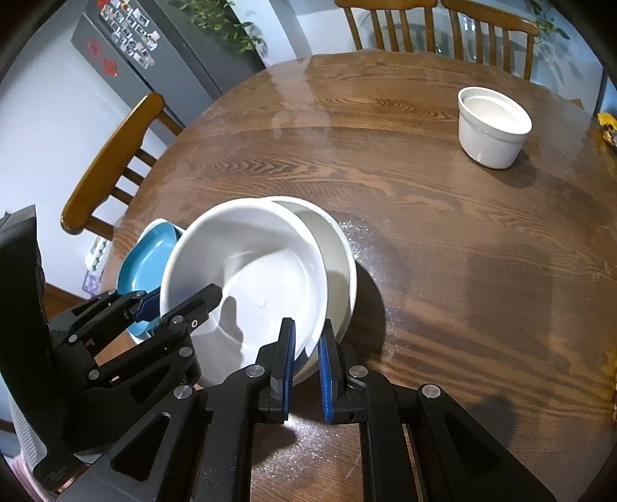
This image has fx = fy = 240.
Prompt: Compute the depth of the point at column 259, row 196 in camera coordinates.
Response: 10.2 inches

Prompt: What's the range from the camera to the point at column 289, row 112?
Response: 12.5 inches

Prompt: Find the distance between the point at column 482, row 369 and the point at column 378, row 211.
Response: 6.3 inches

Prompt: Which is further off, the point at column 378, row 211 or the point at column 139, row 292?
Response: The point at column 378, row 211

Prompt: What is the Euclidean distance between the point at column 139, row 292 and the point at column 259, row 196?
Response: 6.7 inches

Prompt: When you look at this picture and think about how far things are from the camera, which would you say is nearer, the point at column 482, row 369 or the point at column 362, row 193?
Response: The point at column 482, row 369

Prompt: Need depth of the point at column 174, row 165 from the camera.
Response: 15.1 inches

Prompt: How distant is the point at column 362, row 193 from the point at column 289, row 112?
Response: 8.4 inches

